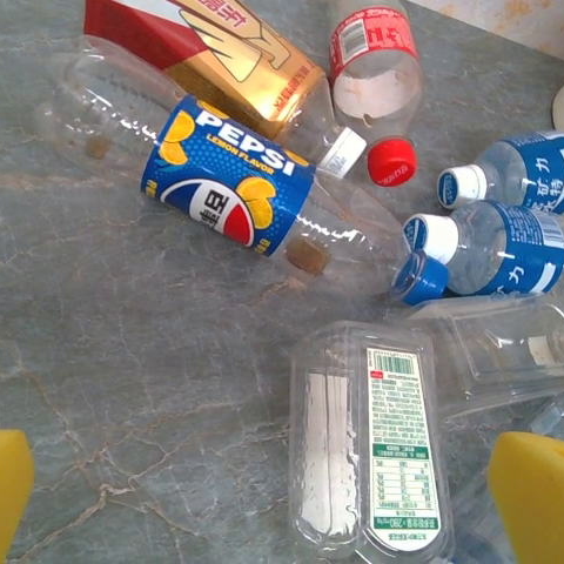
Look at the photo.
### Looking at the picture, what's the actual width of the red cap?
2.9 centimeters.

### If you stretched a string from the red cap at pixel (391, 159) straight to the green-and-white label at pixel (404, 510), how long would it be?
20.3 centimeters.

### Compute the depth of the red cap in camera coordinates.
29.0 centimeters.

